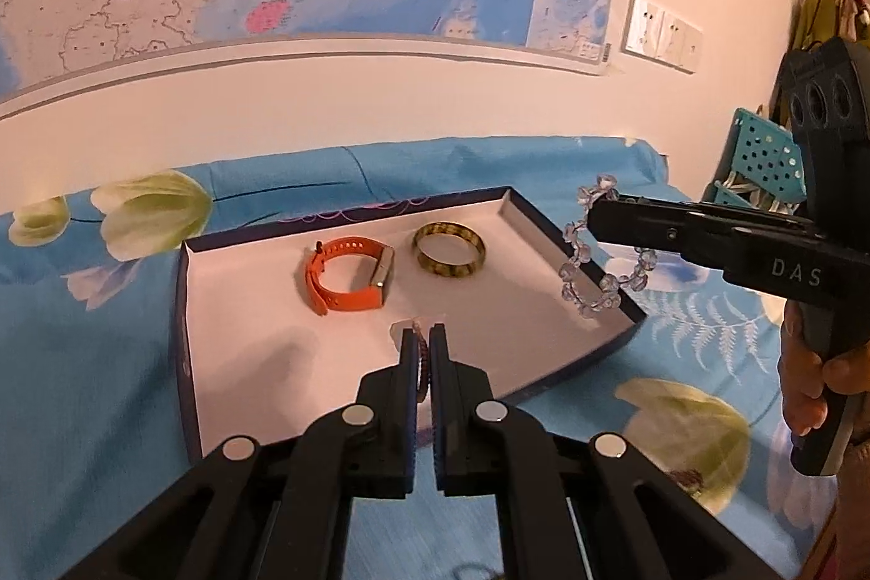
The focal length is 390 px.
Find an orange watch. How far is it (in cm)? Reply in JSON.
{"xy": [370, 297], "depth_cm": 25.1}
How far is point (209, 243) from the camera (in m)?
0.261
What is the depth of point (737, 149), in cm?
73.5
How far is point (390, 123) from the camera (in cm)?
38.0
